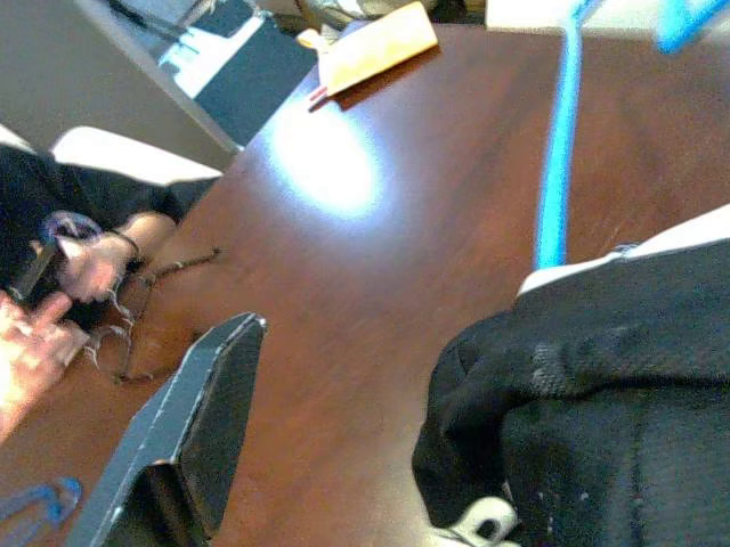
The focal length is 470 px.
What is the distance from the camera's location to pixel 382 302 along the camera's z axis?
390mm

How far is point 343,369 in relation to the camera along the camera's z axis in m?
0.377

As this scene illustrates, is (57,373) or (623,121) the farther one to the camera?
(57,373)

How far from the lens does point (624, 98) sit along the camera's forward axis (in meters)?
0.375

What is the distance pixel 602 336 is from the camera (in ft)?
0.256

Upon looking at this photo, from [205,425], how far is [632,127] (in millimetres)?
395

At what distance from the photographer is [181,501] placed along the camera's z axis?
0.071 metres

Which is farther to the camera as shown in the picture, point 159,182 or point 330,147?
point 159,182

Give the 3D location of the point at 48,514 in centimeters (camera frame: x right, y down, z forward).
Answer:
(-28.5, 21.8, 41.4)

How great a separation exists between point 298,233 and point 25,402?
0.357 metres

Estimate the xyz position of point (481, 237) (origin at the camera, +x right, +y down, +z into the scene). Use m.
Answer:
(0.093, -0.028, 0.373)

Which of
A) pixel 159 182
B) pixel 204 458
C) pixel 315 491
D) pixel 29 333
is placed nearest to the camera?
pixel 204 458

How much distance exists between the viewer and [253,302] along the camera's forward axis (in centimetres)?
45.6

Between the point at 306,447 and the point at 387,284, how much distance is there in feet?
0.478

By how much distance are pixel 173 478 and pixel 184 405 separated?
12 mm

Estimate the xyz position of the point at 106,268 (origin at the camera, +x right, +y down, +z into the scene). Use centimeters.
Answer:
(-28.2, -0.5, 50.0)

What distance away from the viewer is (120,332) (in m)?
0.505

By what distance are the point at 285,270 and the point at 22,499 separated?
0.333 metres

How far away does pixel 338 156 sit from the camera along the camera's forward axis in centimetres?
50.3

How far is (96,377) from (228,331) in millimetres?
470

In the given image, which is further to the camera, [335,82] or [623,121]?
[335,82]

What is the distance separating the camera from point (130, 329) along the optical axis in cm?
50.1

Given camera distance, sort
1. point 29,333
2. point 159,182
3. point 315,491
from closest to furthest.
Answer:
point 315,491 → point 29,333 → point 159,182
